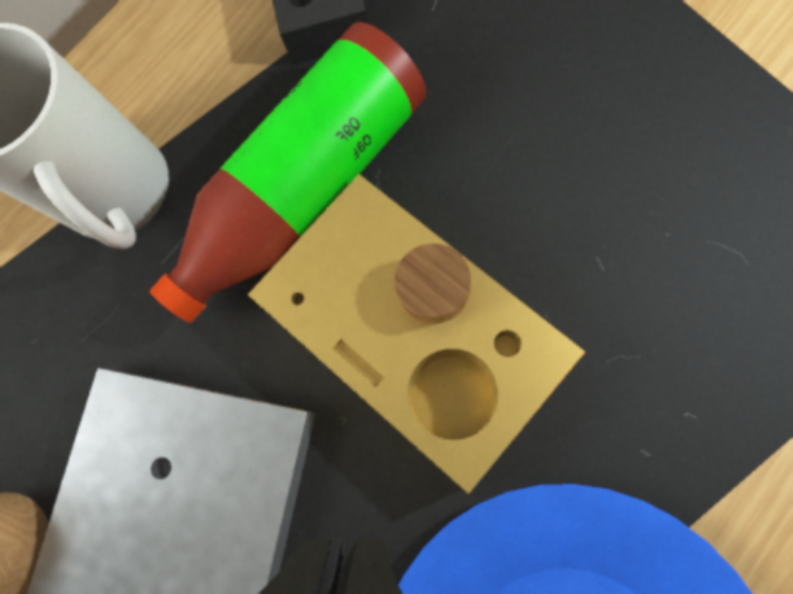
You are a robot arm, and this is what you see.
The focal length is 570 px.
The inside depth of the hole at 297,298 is 1.2 centimetres.
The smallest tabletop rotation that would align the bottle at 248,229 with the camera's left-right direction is 50 degrees.
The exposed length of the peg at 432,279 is 1.9 centimetres.
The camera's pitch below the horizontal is 75 degrees.
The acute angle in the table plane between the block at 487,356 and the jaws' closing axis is 42 degrees.
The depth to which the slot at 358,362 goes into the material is 0.5 centimetres.
